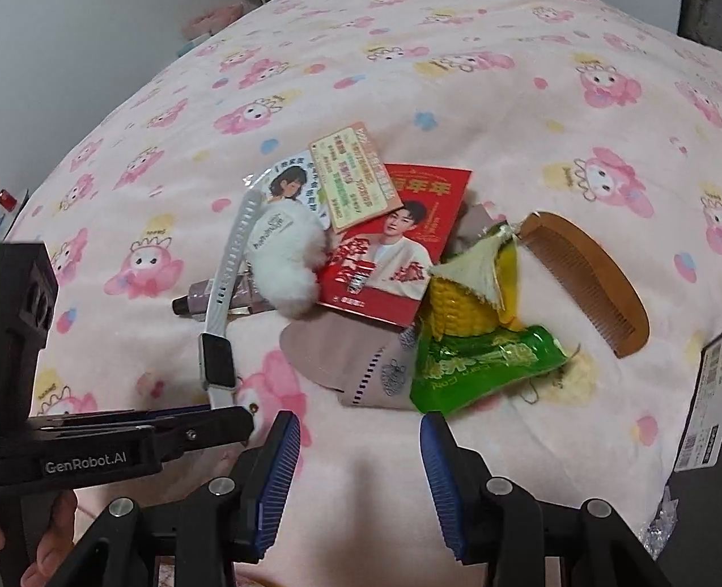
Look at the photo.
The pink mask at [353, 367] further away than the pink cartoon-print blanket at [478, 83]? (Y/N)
N
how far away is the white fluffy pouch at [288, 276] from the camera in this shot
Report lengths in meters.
It's about 0.211 m away.
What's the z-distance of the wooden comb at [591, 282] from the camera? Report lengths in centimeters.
That's 19.5 cm.
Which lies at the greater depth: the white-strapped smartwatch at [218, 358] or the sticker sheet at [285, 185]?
the sticker sheet
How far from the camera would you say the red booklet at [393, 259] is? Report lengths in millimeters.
Around 220 mm.
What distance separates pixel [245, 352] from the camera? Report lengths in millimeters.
That's 220 mm.
